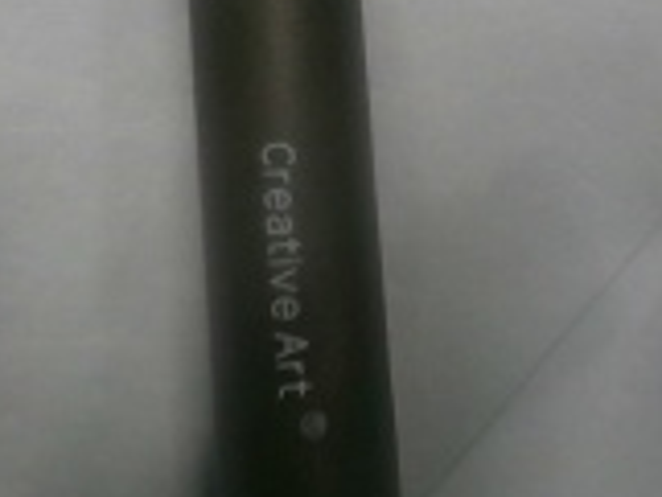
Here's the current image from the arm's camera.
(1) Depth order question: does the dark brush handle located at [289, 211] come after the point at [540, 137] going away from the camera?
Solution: no
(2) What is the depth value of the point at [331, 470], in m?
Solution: 0.087 meters
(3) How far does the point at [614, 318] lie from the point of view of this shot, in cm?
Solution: 11.3 centimeters
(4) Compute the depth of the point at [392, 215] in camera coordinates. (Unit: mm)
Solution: 109 millimeters
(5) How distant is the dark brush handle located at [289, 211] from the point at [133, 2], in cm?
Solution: 3.6 centimeters
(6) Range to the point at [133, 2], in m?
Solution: 0.105 meters
